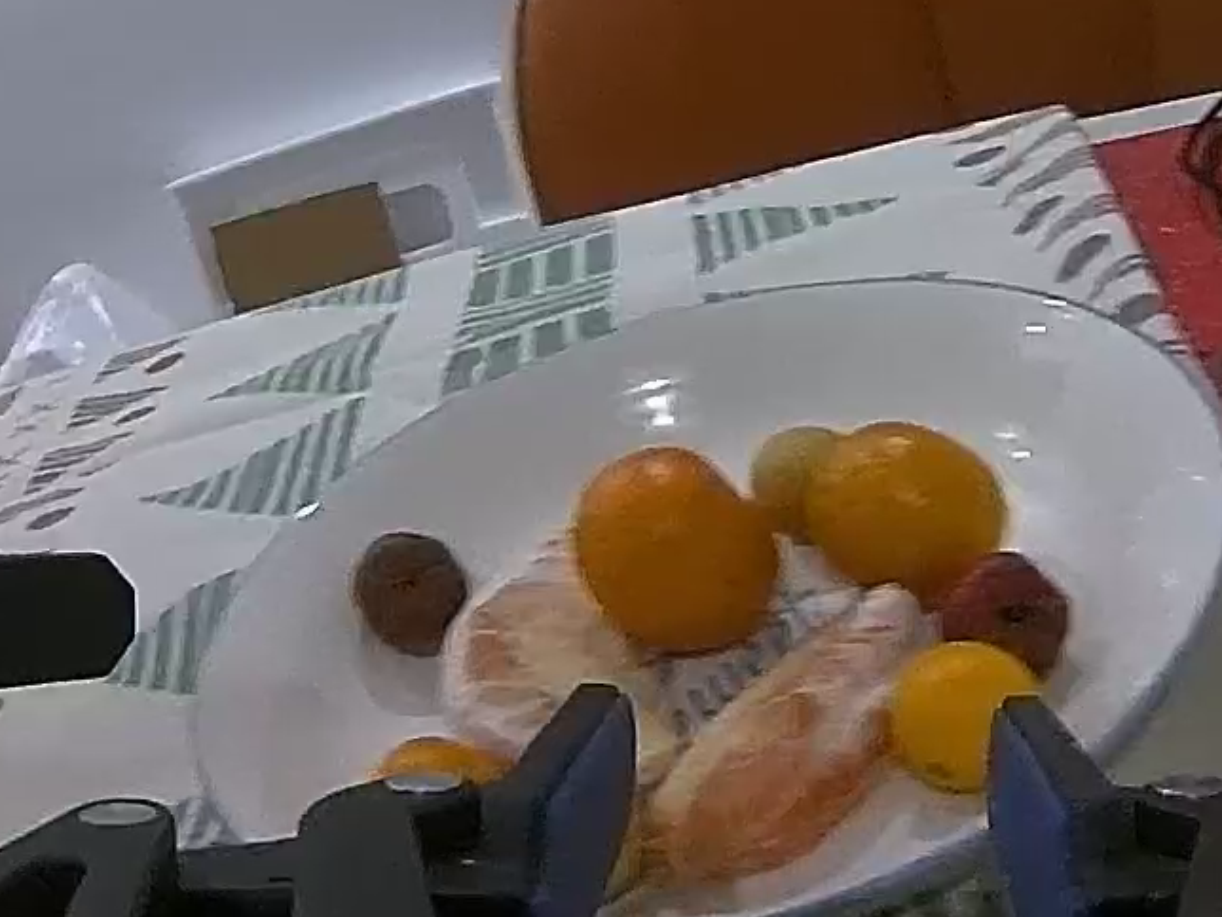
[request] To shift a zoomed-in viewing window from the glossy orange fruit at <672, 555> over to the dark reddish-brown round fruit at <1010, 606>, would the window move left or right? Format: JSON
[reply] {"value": "right"}
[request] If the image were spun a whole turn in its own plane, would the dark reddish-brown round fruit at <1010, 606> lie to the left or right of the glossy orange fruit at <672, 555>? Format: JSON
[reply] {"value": "right"}
